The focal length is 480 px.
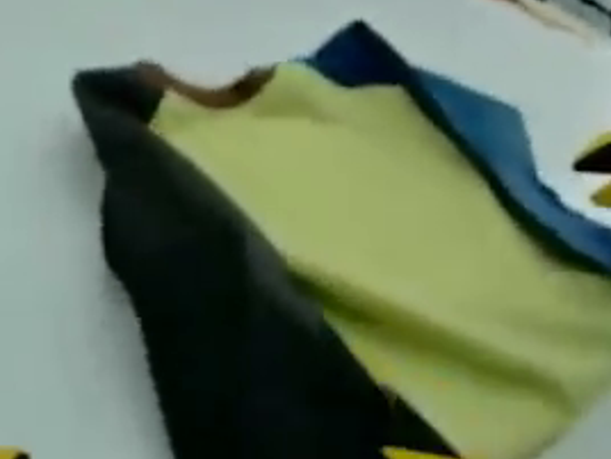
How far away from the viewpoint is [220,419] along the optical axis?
16.9cm

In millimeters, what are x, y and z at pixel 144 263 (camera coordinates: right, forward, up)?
(-71, 207, -15)

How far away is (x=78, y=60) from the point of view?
0.40 m

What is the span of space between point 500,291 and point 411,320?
76 mm

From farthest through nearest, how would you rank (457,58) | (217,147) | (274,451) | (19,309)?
(457,58) → (217,147) → (19,309) → (274,451)

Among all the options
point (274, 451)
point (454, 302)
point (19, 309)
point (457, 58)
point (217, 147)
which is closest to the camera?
point (274, 451)

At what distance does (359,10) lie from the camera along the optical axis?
2.348ft

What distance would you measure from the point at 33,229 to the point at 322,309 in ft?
0.52

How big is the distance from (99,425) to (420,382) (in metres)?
0.14

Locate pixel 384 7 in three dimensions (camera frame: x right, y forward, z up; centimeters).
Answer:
(14.9, 76.3, 37.0)

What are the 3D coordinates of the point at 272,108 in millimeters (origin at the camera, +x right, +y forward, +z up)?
(-23, 365, 92)

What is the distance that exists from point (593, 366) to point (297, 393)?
185 mm

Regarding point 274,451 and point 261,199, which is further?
point 261,199

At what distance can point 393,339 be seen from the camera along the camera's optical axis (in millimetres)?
223

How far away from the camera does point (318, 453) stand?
162mm

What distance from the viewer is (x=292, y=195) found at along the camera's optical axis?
11.35 inches

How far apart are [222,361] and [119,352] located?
50 mm

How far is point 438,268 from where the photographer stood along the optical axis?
10.48 inches

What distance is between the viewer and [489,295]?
26.0 cm

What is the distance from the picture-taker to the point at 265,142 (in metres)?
0.33

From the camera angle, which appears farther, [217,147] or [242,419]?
[217,147]

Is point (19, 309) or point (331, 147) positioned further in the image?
point (331, 147)

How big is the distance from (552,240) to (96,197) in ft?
0.99
